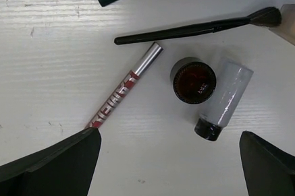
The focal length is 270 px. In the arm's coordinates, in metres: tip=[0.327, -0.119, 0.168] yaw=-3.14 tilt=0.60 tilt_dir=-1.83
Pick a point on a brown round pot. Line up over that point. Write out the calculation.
Brown round pot: at (193, 80)
Spot straight below the gripper: (149, 78)
Error right in the picture ~ 0.043 m
Error up in the picture ~ 0.003 m
Picture right, in the arm's axes = (cos(yaw), sin(yaw)) = (cos(-3.14), sin(-3.14)) = (-1.000, -0.002)
Picture up, in the arm's axes = (-sin(yaw), cos(yaw)) = (0.002, -1.000)
Move = error right * picture right + error up * picture up = 0.043 * (-1.000, -0.002) + 0.003 * (0.002, -1.000) = (-0.043, -0.003) m
Target = tip + move = (0.327, -0.119) + (-0.043, -0.003) = (0.284, -0.122) m
Distance to move = sqrt((-0.043)**2 + (-0.003)**2) = 0.043 m
Lined up before the move (within 0.02 m)? 0.043 >= 0.02, so no
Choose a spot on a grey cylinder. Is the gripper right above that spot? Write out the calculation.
Grey cylinder: at (223, 99)
Spot straight below the gripper: (149, 78)
Error right in the picture ~ 0.076 m
Error up in the picture ~ -0.019 m
Picture right, in the arm's axes = (cos(yaw), sin(yaw)) = (cos(-3.14), sin(-3.14)) = (-1.000, -0.002)
Picture up, in the arm's axes = (-sin(yaw), cos(yaw)) = (0.002, -1.000)
Move = error right * picture right + error up * picture up = 0.076 * (-1.000, -0.002) + (-0.019) * (0.002, -1.000) = (-0.076, 0.019) m
Target = tip + move = (0.327, -0.119) + (-0.076, 0.019) = (0.251, -0.100) m
Distance to move = sqrt((-0.076)**2 + 0.019**2) = 0.078 m
Lined up (within 0.02 m)? 0.078 >= 0.02, so no
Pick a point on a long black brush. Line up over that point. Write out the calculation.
Long black brush: at (192, 28)
Spot straight below the gripper: (149, 78)
Error right in the picture ~ 0.044 m
Error up in the picture ~ 0.055 m
Picture right, in the arm's axes = (cos(yaw), sin(yaw)) = (cos(-3.14), sin(-3.14)) = (-1.000, -0.002)
Picture up, in the arm's axes = (-sin(yaw), cos(yaw)) = (0.002, -1.000)
Move = error right * picture right + error up * picture up = 0.044 * (-1.000, -0.002) + 0.055 * (0.002, -1.000) = (-0.044, -0.055) m
Target = tip + move = (0.327, -0.119) + (-0.044, -0.055) = (0.283, -0.174) m
Distance to move = sqrt((-0.044)**2 + (-0.055)**2) = 0.070 m
Lined up before the move (within 0.02 m)? 0.070 >= 0.02, so no
